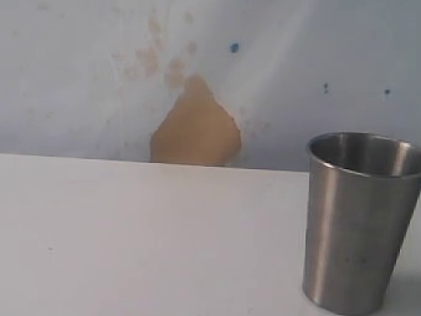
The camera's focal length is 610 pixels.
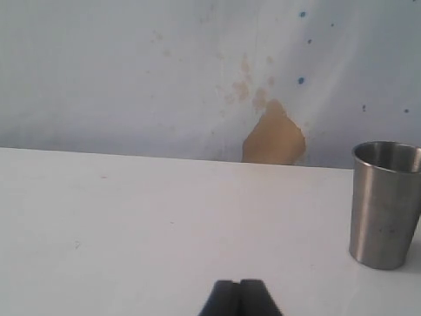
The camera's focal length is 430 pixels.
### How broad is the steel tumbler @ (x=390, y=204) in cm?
7.2cm

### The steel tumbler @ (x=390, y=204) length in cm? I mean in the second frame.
14.4cm

